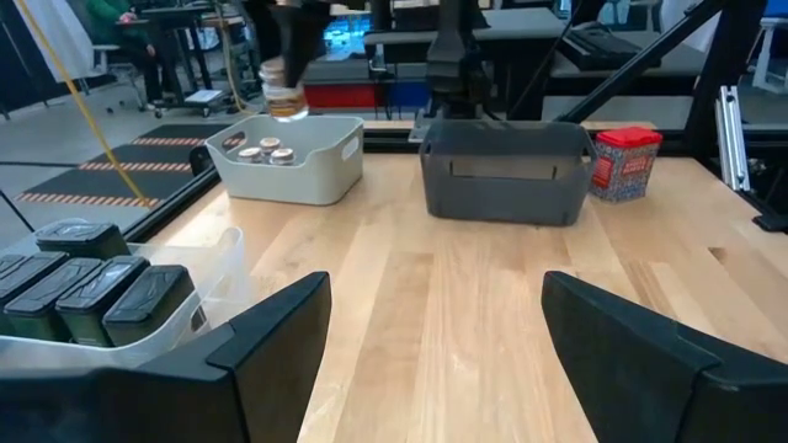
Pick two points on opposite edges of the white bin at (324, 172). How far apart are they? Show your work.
Actual span ≈ 19.9 cm
Edges: (213, 160), (361, 160)
Span in pixels = 361 − 213 = 148 px
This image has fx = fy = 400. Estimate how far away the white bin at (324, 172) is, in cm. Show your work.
Depth = focal length × actual span / span in pixels = 400 × 19.9 / 148 = 53.8 cm
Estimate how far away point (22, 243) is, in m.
0.329
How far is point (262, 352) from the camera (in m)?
0.068
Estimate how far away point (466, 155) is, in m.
0.567
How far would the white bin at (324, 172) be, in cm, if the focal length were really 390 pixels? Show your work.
Depth = focal length × actual span / span in pixels = 390 × 19.9 / 148 = 52.4 cm
